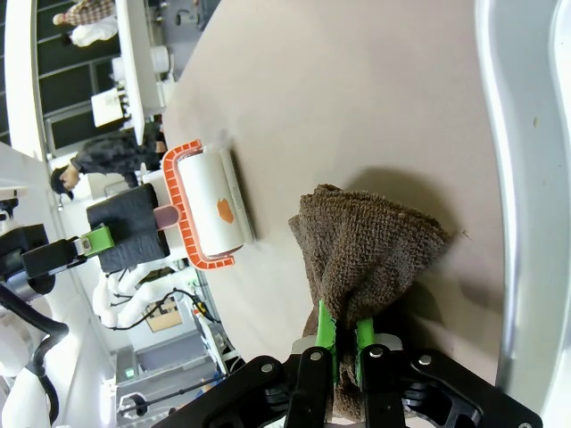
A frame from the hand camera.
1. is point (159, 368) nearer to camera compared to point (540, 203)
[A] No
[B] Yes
A
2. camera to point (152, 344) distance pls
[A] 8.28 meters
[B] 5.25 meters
B
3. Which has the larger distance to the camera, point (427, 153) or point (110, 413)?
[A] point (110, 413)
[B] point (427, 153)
A
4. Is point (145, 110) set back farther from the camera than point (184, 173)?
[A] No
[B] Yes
B
